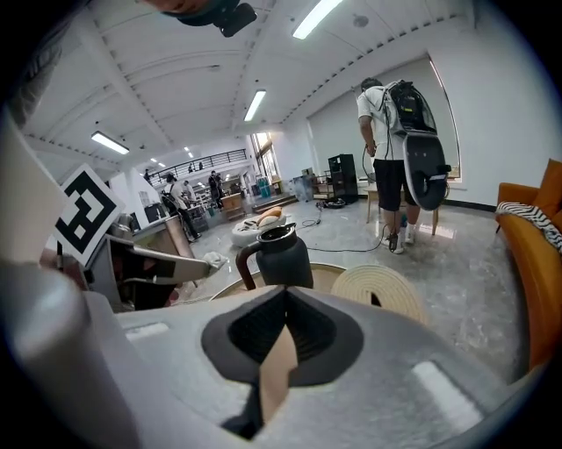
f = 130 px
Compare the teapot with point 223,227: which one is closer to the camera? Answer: The teapot.
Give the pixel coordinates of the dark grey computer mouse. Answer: Not in frame.
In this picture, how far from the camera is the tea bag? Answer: No tea bag visible.
